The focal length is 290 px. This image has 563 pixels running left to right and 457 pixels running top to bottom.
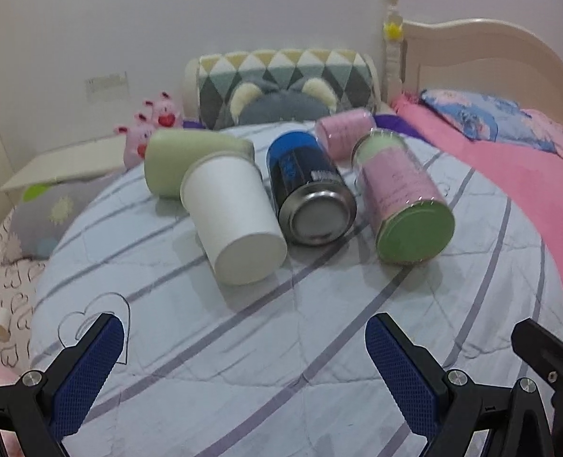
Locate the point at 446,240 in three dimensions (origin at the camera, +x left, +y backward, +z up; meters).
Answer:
(-0.131, -0.205, -0.009)

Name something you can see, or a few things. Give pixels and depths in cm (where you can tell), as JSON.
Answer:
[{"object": "white paper cup", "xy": [232, 215], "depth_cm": 19.0}, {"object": "pale green cup", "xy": [191, 158]}, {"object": "grey pillow", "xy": [54, 214], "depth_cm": 82.4}, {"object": "small pink cup", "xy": [343, 130], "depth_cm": 33.9}, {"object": "patterned bolster", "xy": [288, 78], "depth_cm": 95.4}, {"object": "blue can", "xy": [308, 193], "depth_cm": 21.8}]

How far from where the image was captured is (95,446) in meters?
0.10

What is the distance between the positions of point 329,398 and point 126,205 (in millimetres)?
284

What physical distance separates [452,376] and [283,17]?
1.25 meters

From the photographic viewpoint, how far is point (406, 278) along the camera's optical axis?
21.2 centimetres

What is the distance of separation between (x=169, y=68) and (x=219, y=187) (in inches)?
46.16

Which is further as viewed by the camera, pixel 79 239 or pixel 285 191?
pixel 79 239

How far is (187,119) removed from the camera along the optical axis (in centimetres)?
99.2

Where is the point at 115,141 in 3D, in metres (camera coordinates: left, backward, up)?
(0.788, -1.199, 0.428)

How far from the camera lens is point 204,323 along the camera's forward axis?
18.2 centimetres

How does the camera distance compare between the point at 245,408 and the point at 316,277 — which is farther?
the point at 316,277

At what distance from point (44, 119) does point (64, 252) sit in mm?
1526

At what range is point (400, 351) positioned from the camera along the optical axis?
3.34 inches

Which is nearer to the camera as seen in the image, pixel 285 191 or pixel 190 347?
pixel 190 347

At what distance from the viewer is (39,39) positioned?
83.8 centimetres

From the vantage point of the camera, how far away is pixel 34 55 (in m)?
0.89

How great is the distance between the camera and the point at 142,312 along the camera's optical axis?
186 millimetres
